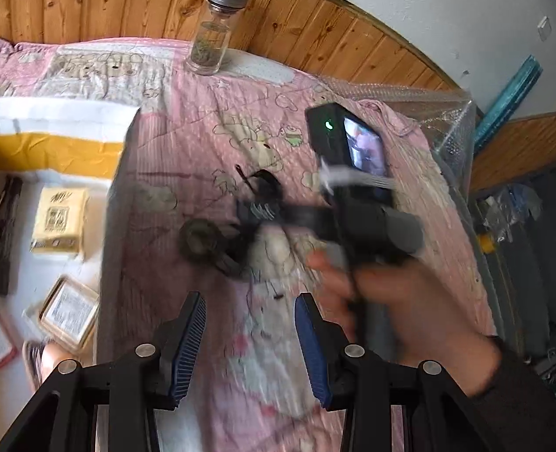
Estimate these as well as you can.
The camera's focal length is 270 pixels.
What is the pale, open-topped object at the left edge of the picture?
It is a white box with several small items inside.

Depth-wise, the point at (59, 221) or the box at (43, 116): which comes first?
the box

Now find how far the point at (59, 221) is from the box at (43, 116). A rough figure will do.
9 cm

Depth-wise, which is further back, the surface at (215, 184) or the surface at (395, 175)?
the surface at (395, 175)

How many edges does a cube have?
Twelve edges.

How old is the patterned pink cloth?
Can't tell from the photo.

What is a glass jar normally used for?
It is normally used for storing things such as food or spices.

